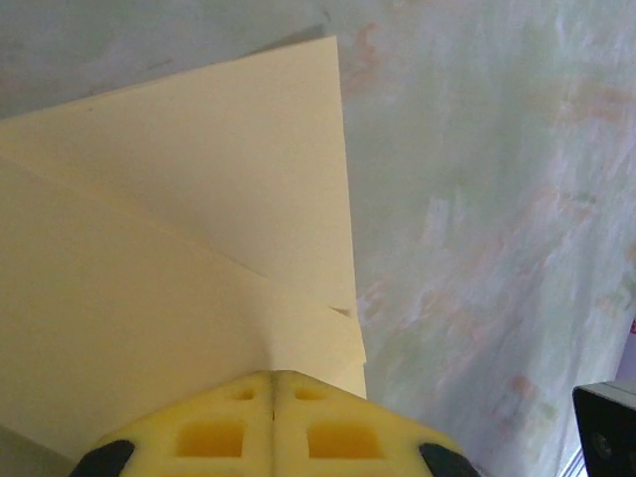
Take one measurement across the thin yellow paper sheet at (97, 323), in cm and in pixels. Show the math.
Physical size ≈ 3.4 cm
Opposite edges: (43, 445), (144, 220)
Apparent size = √((144 − 43)² + (445 − 220)²) = 247 px
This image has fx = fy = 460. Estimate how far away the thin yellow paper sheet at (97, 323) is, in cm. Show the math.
Distance from the camera = focal length × physical size ÷ apparent size = 460 × 3.4 ÷ 247 = 6.3 cm
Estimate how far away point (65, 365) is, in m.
0.063
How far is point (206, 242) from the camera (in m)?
0.074
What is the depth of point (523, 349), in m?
0.224
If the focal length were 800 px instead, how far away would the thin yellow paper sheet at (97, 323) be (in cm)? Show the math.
Distance from the camera = focal length × physical size ÷ apparent size = 800 × 3.4 ÷ 247 = 11.0 cm
